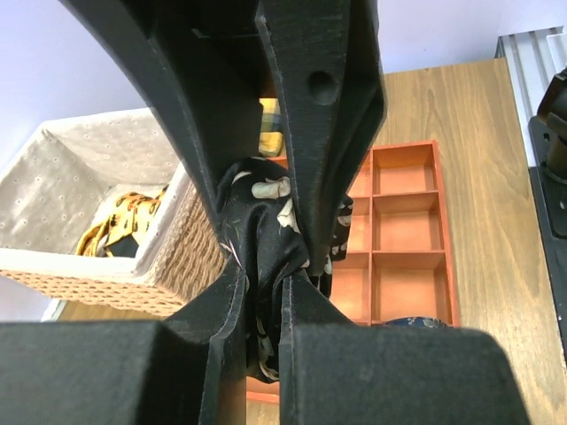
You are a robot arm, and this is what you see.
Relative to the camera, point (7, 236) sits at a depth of 0.53 metres.
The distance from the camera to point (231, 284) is 0.10 metres.
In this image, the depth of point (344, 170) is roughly 0.14 metres.
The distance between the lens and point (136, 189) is 0.68 metres.
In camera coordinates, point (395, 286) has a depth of 0.43 metres.
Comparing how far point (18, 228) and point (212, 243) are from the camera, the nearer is point (212, 243).
